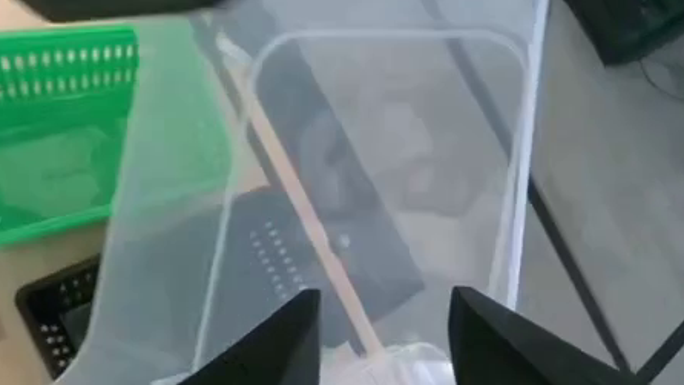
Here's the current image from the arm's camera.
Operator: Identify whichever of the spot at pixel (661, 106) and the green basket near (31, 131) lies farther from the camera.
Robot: The spot at pixel (661, 106)
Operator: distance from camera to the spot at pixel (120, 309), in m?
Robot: 0.330m
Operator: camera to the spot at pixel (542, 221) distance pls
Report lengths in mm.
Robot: 1864mm
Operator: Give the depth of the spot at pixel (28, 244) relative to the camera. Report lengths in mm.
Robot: 334mm
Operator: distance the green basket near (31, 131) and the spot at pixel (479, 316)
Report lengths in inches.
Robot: 14.3in
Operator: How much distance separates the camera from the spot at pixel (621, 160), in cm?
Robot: 228.5cm
